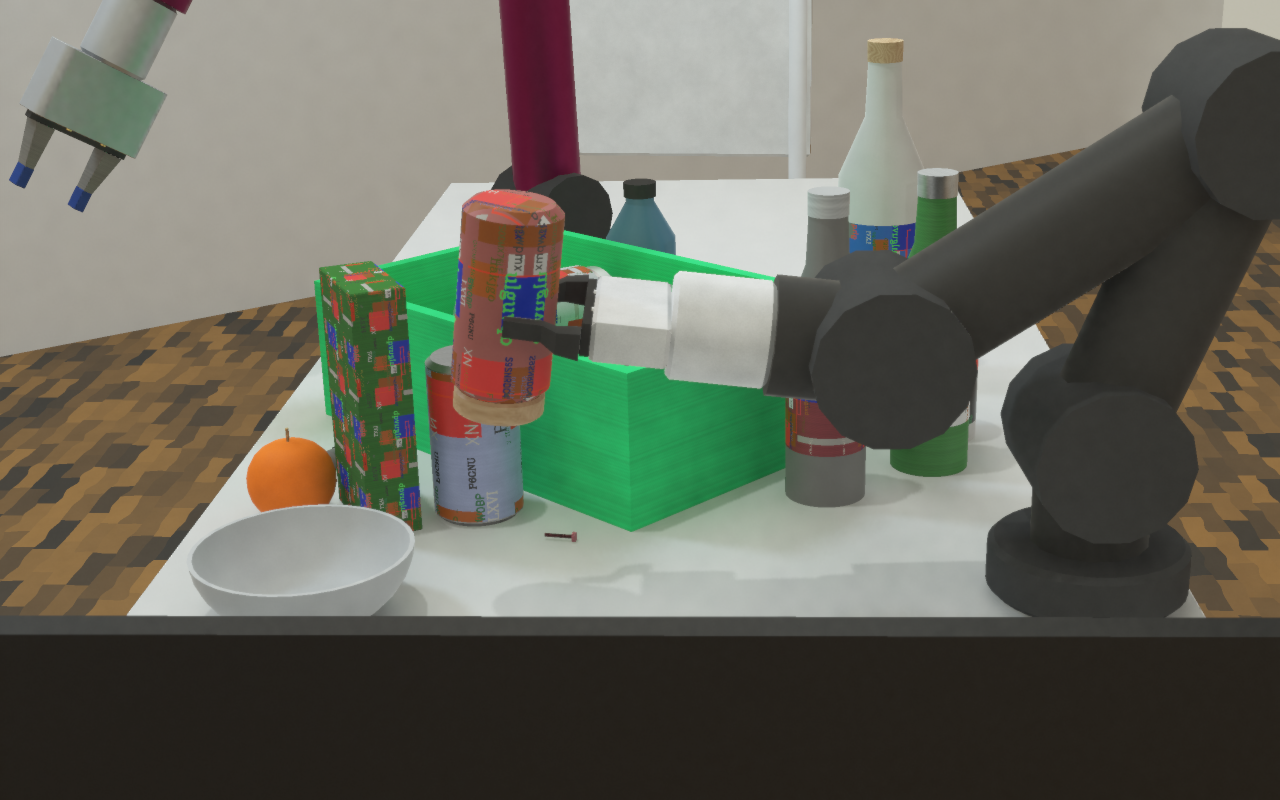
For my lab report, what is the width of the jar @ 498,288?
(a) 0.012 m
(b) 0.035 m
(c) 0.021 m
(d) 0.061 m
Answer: (d) 0.061 m
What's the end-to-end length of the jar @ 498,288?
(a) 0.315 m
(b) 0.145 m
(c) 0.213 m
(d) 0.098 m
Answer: (b) 0.145 m
